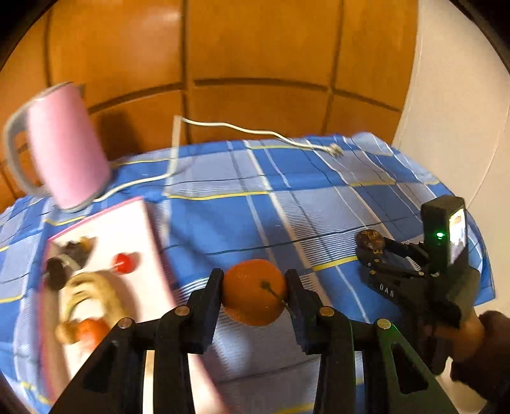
To swap the places of the orange at 250,303 and the small red fruit at 123,262, which way in the image must the orange at 250,303 move, right or left?

left

If a zoomed-in crop is centered on the orange at 250,303 and I want it on the small red fruit at 123,262 instead, which way do I slide the crop, left or right?

left

If the rule is 'grab the small red fruit at 123,262 unless it is closer to the camera than the orange at 250,303', should the small red fruit at 123,262 be grabbed?

yes

